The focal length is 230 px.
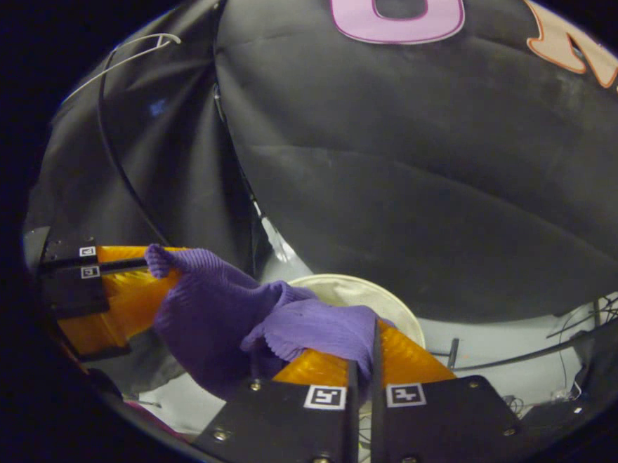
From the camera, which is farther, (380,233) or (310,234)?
(310,234)

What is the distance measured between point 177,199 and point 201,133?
226 millimetres

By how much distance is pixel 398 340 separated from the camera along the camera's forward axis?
107 millimetres

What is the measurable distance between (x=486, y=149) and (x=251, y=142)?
515 mm

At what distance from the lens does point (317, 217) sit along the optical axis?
61.1cm

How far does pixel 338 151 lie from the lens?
43.9 centimetres

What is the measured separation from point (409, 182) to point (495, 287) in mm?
466

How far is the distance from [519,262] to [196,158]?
91.8 cm

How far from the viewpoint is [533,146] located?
0.714 feet

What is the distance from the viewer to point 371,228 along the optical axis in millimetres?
558

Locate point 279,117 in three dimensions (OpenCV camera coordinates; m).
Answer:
(-0.074, -0.259, 0.402)

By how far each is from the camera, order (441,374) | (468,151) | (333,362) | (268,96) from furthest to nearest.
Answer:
(268,96) > (468,151) > (333,362) > (441,374)

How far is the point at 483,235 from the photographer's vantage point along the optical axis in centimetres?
40.4

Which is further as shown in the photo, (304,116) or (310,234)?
(310,234)

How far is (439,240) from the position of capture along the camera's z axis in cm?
47.9

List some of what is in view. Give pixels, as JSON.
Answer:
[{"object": "cloth", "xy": [227, 313]}, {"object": "bare wire hanger", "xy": [121, 53]}, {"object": "hamper", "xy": [395, 306]}]

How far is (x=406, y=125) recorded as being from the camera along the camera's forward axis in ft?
1.109

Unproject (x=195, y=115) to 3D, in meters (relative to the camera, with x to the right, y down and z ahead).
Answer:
(-0.332, -0.345, 0.476)
